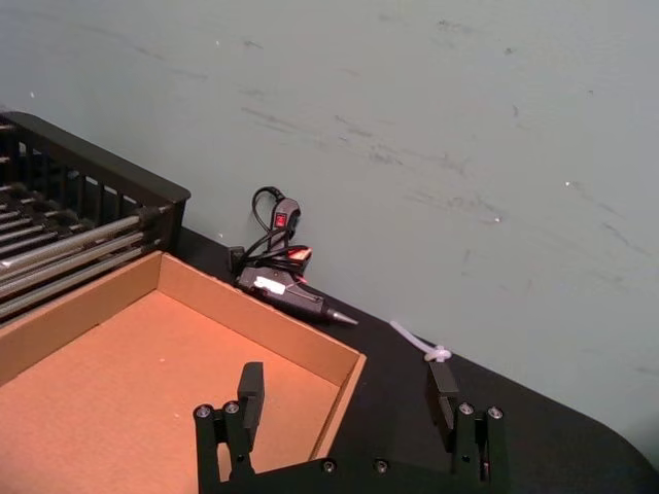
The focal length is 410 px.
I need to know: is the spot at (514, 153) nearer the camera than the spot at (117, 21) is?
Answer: Yep.
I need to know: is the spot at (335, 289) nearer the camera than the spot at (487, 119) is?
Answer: Nope.
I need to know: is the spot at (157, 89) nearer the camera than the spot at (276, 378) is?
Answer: Nope.
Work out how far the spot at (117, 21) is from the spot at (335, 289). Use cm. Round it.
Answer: 37
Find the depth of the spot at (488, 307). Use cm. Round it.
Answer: 40
